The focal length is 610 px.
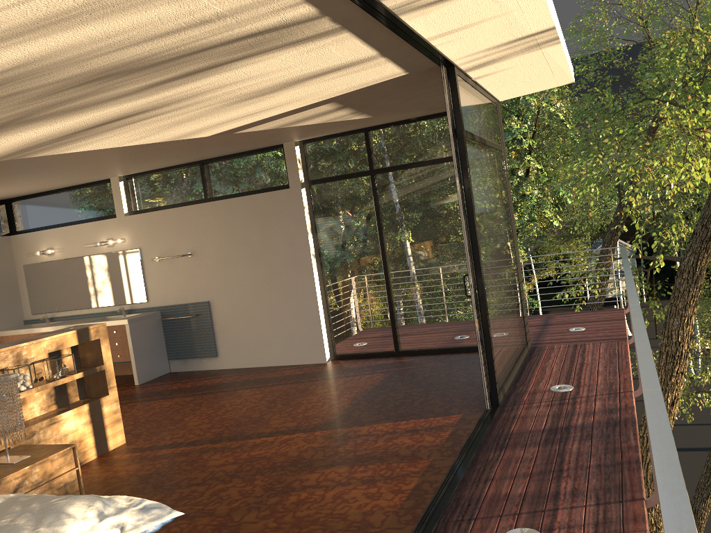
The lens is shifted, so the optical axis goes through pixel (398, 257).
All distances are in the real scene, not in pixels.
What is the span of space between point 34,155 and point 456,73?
110 inches

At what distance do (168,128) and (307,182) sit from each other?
2.89 meters

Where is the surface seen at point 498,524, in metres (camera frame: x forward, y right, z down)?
(2.81, 0.46, 1.22)

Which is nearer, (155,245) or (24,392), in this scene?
(24,392)

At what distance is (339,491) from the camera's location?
341 cm

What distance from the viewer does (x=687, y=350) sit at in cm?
811

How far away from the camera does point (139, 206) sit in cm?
758

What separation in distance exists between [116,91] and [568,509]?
3.01m

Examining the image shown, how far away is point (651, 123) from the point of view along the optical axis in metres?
6.57

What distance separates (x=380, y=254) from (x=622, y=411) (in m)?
3.26

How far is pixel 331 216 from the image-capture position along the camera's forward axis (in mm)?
6765

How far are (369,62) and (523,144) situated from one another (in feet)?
66.9

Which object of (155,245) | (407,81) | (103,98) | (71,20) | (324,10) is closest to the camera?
(71,20)

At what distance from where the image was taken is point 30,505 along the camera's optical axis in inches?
87.2

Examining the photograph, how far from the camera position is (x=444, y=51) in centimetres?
404

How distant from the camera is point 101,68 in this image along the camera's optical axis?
2807 mm

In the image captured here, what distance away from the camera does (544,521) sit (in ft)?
9.07

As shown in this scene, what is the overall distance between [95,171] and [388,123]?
295cm

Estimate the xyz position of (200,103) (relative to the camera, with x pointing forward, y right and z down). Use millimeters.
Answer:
(3671, -1184, -919)

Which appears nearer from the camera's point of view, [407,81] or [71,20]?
[71,20]

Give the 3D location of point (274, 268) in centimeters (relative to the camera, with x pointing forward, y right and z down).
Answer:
(694, -140, 12)

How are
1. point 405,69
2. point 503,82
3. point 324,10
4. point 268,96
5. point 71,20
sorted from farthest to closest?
point 503,82, point 405,69, point 268,96, point 324,10, point 71,20

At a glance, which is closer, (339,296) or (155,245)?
(339,296)
